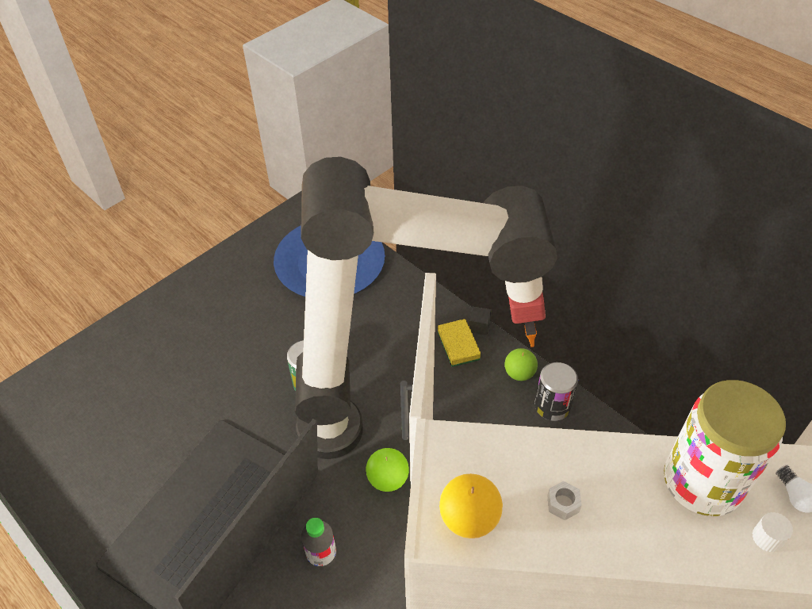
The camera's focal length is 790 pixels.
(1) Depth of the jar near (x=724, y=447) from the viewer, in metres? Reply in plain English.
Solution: About 0.74 m from the camera.
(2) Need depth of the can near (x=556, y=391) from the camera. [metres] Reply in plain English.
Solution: Depth: 1.53 m.
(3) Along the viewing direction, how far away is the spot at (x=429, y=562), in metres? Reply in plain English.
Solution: 0.80 m from the camera.
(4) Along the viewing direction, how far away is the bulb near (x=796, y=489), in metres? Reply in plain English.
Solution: The camera is 0.82 m from the bulb near (x=796, y=489).
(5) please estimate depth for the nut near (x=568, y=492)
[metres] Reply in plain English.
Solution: 0.84 m from the camera.
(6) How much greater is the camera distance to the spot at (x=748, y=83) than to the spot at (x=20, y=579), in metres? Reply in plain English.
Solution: I'd say 1.34 m.
